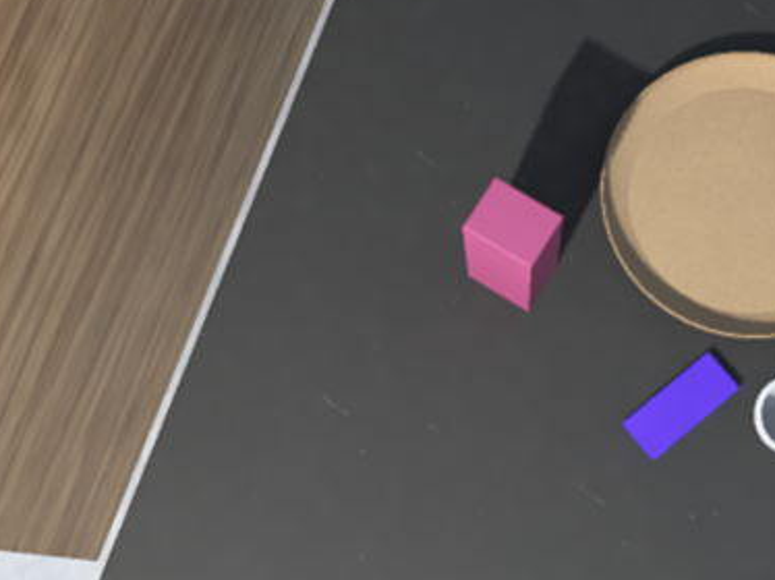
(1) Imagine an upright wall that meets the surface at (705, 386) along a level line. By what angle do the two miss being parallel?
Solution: ~90°
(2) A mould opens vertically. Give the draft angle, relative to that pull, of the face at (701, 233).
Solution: ~90°
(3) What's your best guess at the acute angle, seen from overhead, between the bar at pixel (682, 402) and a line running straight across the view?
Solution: ~38°
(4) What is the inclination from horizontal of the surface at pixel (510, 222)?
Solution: ~0°
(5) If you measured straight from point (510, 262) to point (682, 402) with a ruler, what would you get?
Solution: ~16.9 centimeters
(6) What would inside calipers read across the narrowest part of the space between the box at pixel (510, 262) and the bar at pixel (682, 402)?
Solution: ~9.9 centimeters
